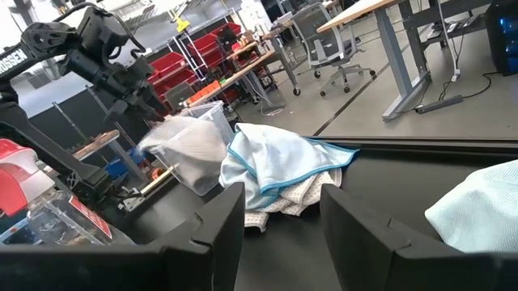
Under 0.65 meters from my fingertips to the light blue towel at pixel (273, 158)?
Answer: Yes.
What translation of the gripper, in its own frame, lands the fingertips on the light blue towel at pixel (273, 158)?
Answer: Right: 0.010 meters / down: 0.095 meters / forward: 0.261 meters.
